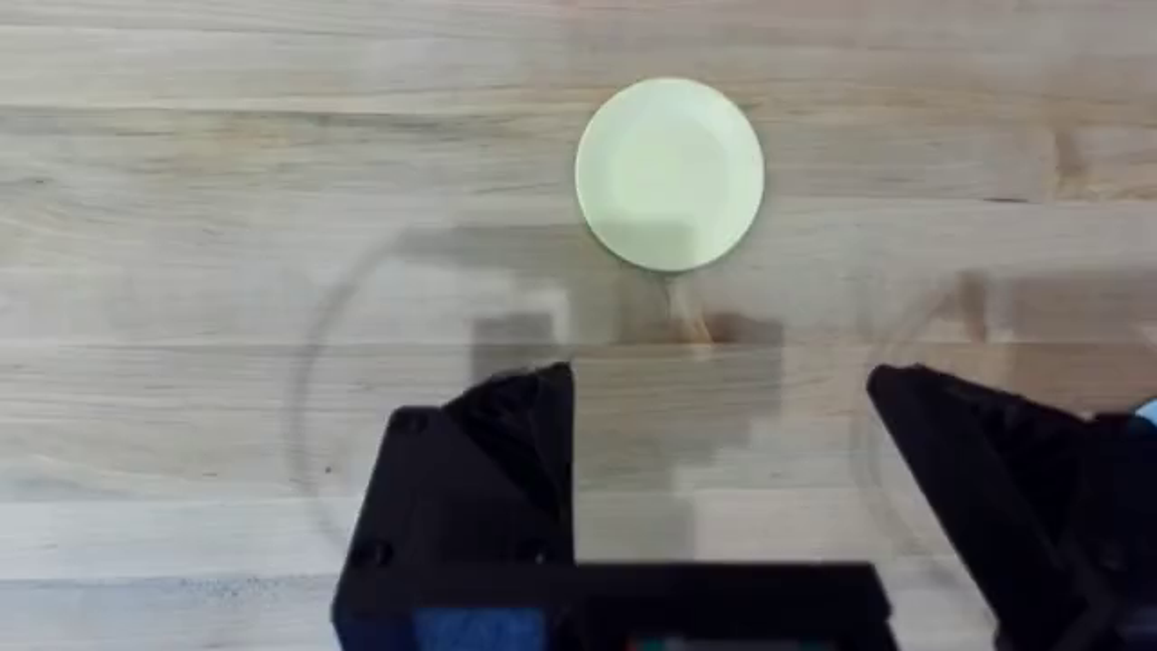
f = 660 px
the yellow plate physical width (cm) = 11.6
distance camera to the yellow plate (cm) = 40.4
